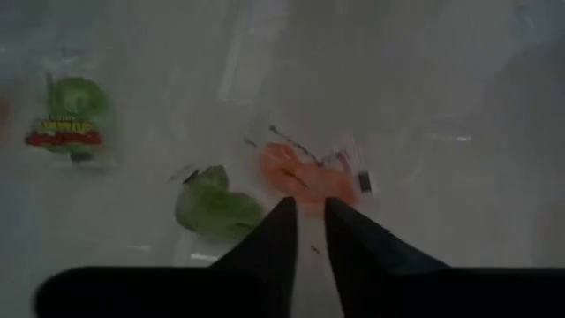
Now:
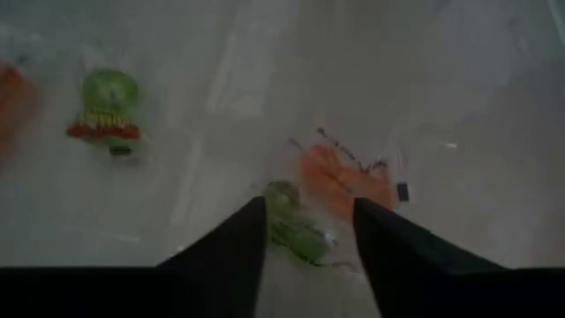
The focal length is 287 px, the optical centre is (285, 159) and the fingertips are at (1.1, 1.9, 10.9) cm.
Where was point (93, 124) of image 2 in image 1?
[51, 132]
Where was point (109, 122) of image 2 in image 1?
[69, 129]
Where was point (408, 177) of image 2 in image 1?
[369, 167]
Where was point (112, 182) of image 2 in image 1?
[74, 188]
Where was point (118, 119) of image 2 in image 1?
[78, 126]
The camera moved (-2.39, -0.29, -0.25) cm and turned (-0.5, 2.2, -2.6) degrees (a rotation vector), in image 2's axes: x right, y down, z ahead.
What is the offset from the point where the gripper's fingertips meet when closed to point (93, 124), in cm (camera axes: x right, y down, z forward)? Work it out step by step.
In image 1: (51, 132)
Lens distortion: small
With the camera's turn undone = (51, 132) rotated by (0.5, -2.2, 2.6) degrees = (33, 117)
Shift in x = 33 - 93 = -60 px
Pixels from centre = 33 - 285 = -252 px
Depth = (focal length × move right - pixels from centre × move ahead) / shift = (287 × (-2.39) - (-252) × (-0.25)) / (-60) = (-685.93 - 63) / (-60) = -748.93 / (-60) = 12.5 cm
Right of the camera ≈ -8.5 cm
Down from the camera ≈ -1.6 cm
Offset = (right, down, depth) - fingertips = (-8.5, -1.6, 12.5) - (1.1, 1.9, 10.9) = (-9.6, -3.5, 1.6) cm
Between the fingers? no
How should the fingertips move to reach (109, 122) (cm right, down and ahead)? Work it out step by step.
In image 1: (69, 129)
Lens distortion: small
With the camera's turn undone = (69, 129) rotated by (0.5, -2.2, 2.6) degrees = (53, 115)
Shift in x = 53 - 109 = -56 px
Pixels from centre = 53 - 285 = -232 px
Depth = (focal length × move right - pixels from centre × move ahead) / shift = (287 × (-2.39) - (-232) × (-0.25)) / (-56) = (-685.93 - 58) / (-56) = -743.93 / (-56) = 13.3 cm
Right of the camera = (x - centre x) × depth / focal length = (109 - 285) × 13.3 / 287 = -8.2 cm
Down from the camera = (y - centre y) × depth / focal length = (122 - 159) × 13.3 / 287 = -1.7 cm
Offset = (right, down, depth) - fingertips = (-8.2, -1.7, 13.3) - (1.1, 1.9, 10.9) = (-9.3, -3.6, 2.4) cm
Between the fingers? no
